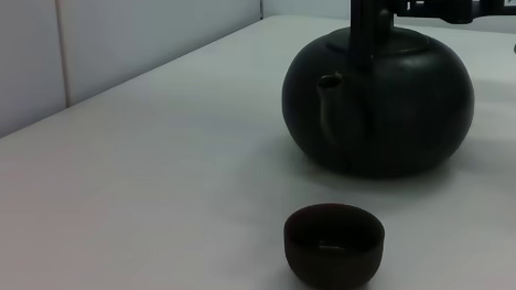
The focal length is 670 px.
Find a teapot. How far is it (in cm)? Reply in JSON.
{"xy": [379, 96], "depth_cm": 42.3}
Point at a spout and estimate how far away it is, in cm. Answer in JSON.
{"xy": [343, 120], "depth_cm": 39.9}
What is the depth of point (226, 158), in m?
0.497
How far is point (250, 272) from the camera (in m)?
0.358
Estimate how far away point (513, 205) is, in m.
0.418
